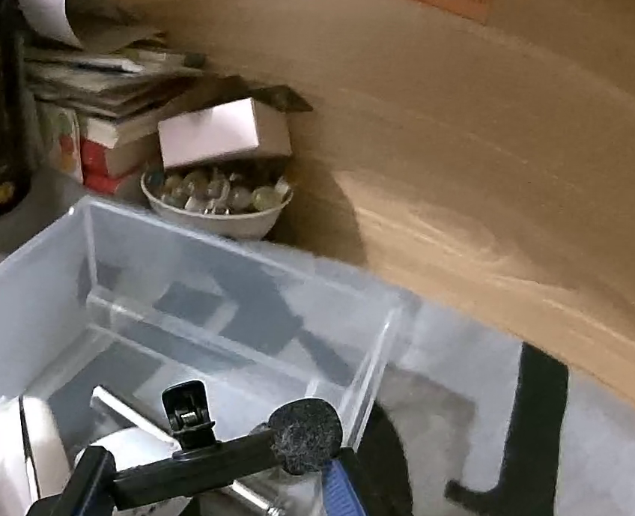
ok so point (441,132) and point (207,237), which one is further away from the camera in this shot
point (441,132)
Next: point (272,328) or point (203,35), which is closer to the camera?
point (272,328)
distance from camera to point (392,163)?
33.5 centimeters
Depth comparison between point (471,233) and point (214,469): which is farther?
point (471,233)
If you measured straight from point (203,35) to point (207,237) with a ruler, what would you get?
22.1 centimeters
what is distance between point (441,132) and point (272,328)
19.1 centimeters
